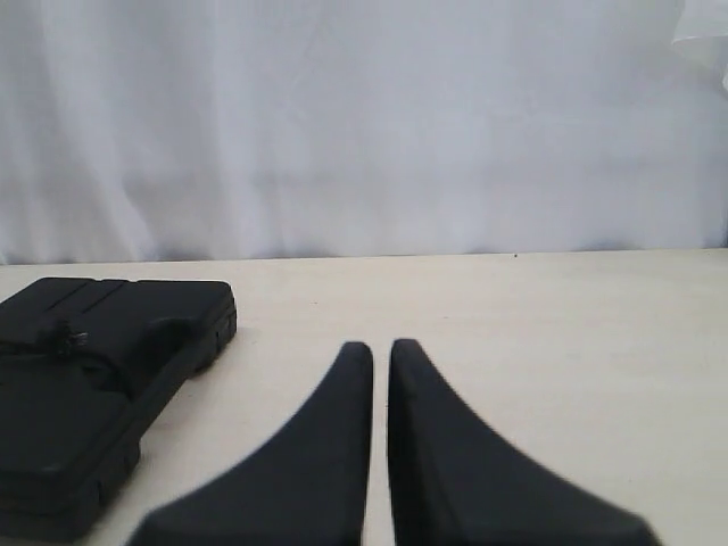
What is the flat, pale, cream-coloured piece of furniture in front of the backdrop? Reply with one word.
Table
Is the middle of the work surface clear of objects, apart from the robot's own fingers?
Yes, it's clear.
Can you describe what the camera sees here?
Two dark gripper fingers reach in from the bottom edge over a pale, mostly empty tabletop. A bulky black object with rounded edges sits on the left side. Behind the table hangs a plain, light-coloured backdrop with soft folds.
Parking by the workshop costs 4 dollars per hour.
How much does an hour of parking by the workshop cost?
An hour of parking there costs 4 dollars.
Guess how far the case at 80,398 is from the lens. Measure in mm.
Approximately 376 mm
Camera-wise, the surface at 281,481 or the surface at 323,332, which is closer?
The surface at 281,481
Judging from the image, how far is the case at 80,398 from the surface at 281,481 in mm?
Approximately 366 mm
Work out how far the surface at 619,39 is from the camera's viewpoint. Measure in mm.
Approximately 595 mm
